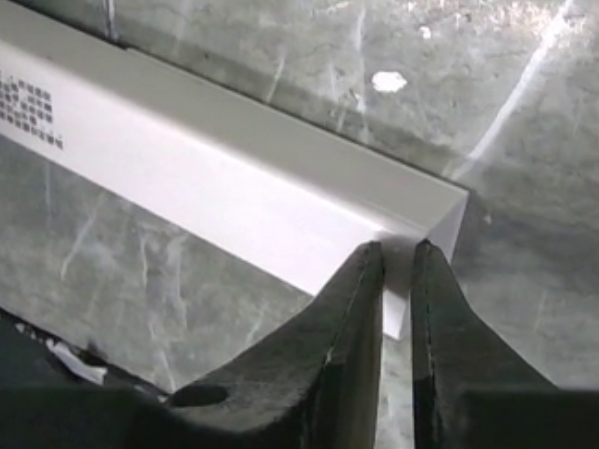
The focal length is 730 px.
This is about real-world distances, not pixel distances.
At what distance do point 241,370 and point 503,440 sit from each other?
57 mm

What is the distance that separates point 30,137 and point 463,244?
0.380 feet

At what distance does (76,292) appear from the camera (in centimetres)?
27.4

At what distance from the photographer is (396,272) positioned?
0.402 feet

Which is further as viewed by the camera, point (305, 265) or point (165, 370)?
point (165, 370)

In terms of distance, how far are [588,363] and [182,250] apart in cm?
12.3

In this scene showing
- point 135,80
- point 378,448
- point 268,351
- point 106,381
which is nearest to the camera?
point 378,448

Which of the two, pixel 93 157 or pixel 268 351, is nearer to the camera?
pixel 268 351

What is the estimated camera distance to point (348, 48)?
162 millimetres

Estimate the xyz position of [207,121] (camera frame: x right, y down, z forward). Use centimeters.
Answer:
(-2.0, -2.4, 17.1)

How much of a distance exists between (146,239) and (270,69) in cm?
8.2

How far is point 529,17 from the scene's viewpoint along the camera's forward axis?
134 mm

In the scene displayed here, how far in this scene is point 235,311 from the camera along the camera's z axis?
0.744 feet

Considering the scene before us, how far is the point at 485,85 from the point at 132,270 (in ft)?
0.47

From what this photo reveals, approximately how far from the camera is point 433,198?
15.4cm

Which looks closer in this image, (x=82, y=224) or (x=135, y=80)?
(x=135, y=80)

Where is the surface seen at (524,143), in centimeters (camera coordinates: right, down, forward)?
(4.7, -1.7, 14.7)

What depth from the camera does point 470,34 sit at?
143 millimetres

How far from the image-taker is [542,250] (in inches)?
6.12

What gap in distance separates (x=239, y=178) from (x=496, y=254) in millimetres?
60

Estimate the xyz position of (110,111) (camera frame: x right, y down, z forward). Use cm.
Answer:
(-4.3, -2.7, 17.8)

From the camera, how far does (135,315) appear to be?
25.8 centimetres

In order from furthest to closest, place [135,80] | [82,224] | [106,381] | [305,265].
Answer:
[106,381] → [82,224] → [135,80] → [305,265]
